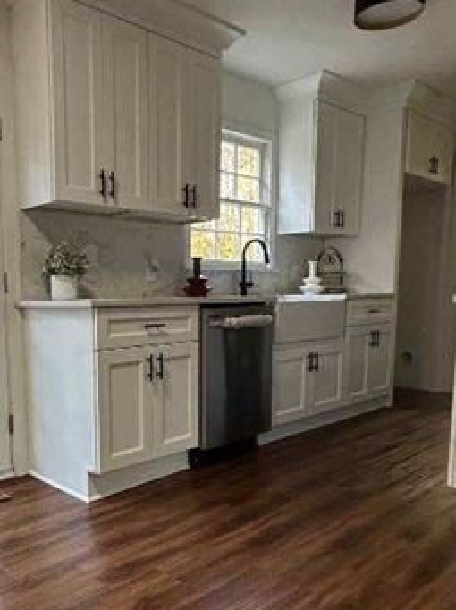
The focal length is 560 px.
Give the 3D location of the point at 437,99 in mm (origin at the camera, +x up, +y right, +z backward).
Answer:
(1617, 1614, -5307)

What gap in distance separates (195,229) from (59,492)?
6.84ft

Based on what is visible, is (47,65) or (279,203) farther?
(279,203)

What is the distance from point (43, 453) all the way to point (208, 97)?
7.43ft

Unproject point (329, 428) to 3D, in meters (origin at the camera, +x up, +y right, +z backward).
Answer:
(-0.93, 0.70, -4.27)

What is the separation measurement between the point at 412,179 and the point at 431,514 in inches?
134

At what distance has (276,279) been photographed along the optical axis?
4.74 metres

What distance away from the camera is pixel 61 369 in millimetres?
2686

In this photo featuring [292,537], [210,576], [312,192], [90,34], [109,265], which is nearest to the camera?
[210,576]

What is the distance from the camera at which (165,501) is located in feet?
8.62

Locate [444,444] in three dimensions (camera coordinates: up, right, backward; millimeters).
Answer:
(-924, 1326, -3861)

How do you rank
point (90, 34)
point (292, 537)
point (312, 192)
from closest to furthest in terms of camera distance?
point (292, 537)
point (90, 34)
point (312, 192)

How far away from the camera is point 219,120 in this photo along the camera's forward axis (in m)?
3.58

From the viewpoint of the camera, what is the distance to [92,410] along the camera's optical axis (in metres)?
2.53

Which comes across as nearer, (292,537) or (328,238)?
(292,537)

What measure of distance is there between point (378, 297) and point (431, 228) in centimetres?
146

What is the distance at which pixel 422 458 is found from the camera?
354cm

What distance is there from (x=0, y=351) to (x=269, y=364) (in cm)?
164

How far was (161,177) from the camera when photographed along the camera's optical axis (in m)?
3.23

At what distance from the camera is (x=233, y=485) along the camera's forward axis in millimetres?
2914

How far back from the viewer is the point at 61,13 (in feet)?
8.95

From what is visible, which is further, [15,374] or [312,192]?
[312,192]

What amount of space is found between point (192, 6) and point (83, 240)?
136cm
